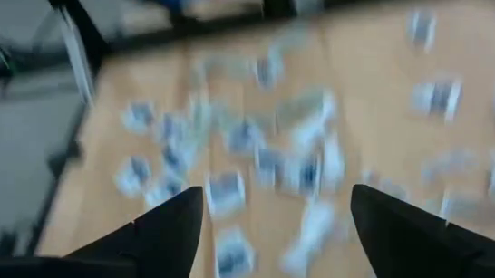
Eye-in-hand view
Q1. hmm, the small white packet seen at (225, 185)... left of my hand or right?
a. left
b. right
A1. a. left

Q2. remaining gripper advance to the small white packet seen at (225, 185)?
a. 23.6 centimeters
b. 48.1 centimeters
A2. a. 23.6 centimeters

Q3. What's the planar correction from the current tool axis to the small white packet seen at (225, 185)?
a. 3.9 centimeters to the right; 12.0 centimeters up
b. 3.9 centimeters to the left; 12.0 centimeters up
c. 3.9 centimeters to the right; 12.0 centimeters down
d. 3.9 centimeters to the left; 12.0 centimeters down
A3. d. 3.9 centimeters to the left; 12.0 centimeters down

